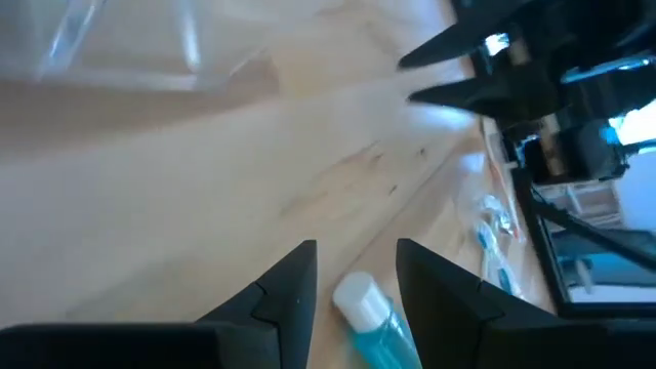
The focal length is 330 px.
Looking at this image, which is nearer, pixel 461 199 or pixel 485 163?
pixel 461 199

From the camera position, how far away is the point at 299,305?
0.237 ft

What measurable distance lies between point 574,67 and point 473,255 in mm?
209

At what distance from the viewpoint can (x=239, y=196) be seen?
0.15m

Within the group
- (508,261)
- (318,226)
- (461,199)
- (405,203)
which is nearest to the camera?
(318,226)

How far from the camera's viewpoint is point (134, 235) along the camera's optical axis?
0.365ft

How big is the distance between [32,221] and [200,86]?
0.262 ft

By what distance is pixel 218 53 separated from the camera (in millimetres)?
157

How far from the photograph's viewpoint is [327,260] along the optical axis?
18.0cm

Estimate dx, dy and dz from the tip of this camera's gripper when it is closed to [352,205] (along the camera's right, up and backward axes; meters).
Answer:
(0.004, 0.008, -0.100)

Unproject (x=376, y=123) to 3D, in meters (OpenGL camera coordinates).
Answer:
(0.036, 0.050, -0.259)

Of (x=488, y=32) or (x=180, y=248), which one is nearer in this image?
(x=180, y=248)

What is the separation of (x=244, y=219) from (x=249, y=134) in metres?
0.04

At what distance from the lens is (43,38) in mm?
103

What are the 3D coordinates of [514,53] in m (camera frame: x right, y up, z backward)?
(0.117, 0.086, -0.210)

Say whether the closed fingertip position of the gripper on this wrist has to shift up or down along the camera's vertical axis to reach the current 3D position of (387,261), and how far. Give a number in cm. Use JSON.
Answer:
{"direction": "down", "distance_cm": 3.1}

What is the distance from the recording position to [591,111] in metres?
0.19

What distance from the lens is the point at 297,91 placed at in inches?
7.66

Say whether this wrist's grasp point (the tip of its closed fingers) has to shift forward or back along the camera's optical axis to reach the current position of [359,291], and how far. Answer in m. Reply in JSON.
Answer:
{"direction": "forward", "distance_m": 0.055}

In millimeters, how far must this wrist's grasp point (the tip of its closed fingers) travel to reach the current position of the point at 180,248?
67

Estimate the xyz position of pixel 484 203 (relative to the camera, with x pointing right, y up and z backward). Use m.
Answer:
(0.198, -0.020, -0.424)

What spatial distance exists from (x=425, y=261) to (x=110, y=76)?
4.81 inches

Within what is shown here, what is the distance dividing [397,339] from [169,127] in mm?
151

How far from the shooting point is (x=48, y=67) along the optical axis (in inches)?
4.05

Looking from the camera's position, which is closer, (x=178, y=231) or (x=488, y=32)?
(x=178, y=231)

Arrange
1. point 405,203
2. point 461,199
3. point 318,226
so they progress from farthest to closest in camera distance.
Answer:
point 461,199, point 405,203, point 318,226

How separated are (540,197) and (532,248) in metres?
0.09
